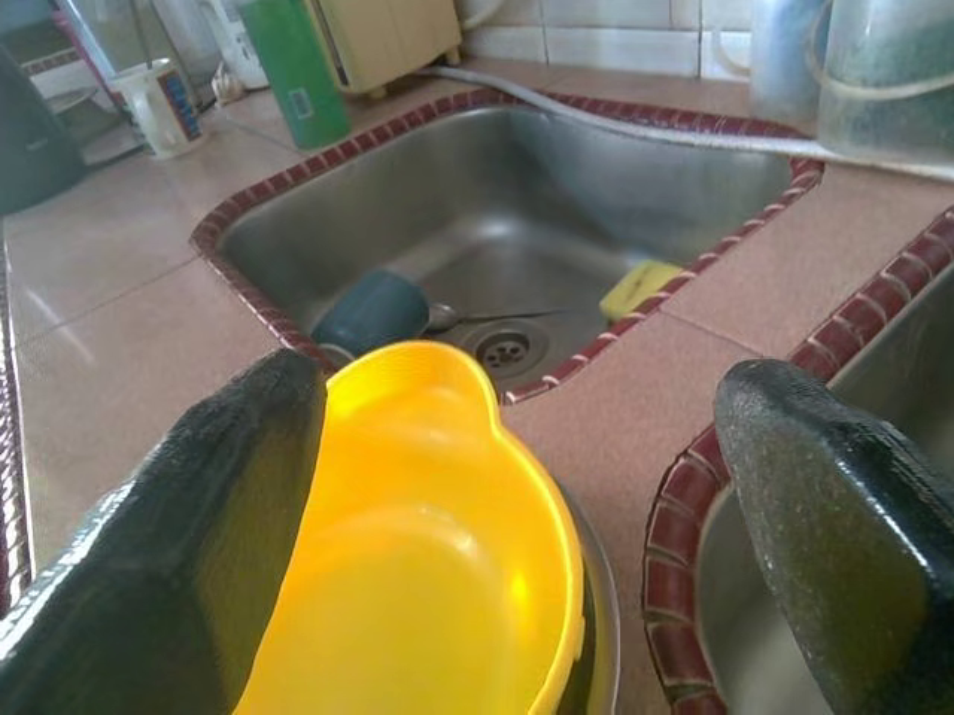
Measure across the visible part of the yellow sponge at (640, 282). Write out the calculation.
True span ~ 7.1 cm
Opposite edges: (603, 314), (665, 262)
Span in pixels = sqrt((665 - 603)**2 + (314 - 262)**2) = 81 px
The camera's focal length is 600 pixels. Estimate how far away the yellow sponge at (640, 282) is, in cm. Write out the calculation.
Distance = focal length * true span / span in pixels = 600 * 7.1 / 81 = 52.6 cm
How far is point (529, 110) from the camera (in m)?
0.577
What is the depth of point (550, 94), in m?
0.570
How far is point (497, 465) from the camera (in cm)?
16.3
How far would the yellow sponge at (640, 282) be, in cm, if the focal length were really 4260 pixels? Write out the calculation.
Distance = focal length * true span / span in pixels = 4260 * 7.1 / 81 = 373.4 cm
